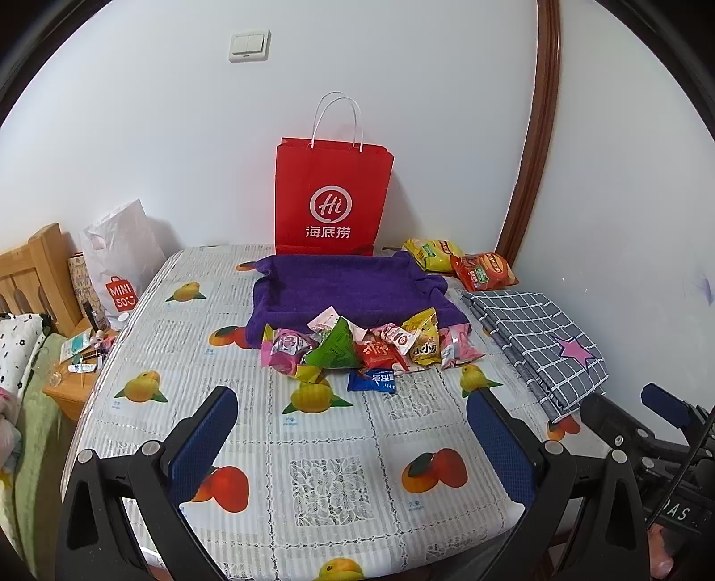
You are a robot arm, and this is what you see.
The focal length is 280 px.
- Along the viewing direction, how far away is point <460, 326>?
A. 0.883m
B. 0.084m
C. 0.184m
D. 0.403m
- D.
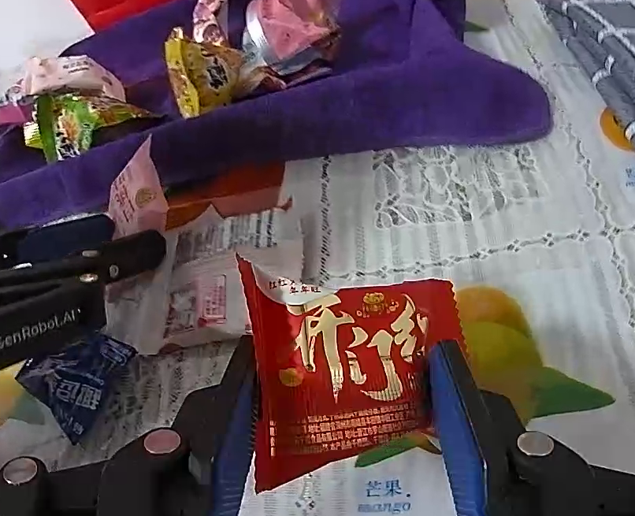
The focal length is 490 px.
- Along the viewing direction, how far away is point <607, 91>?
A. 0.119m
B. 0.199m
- B.
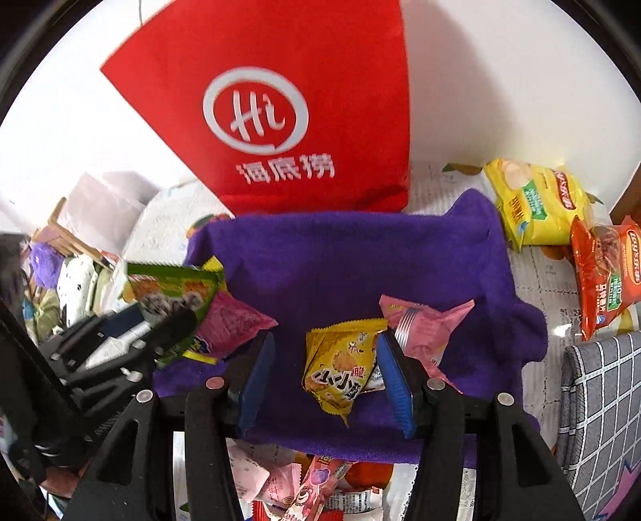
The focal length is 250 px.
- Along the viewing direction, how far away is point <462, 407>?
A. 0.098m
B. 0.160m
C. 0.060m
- C.
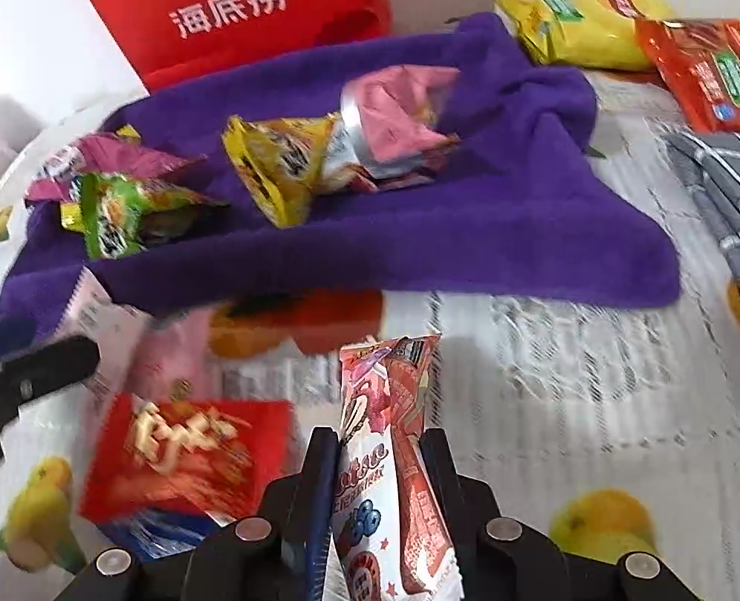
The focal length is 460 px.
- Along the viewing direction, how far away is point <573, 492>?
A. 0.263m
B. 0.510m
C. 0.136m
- C.
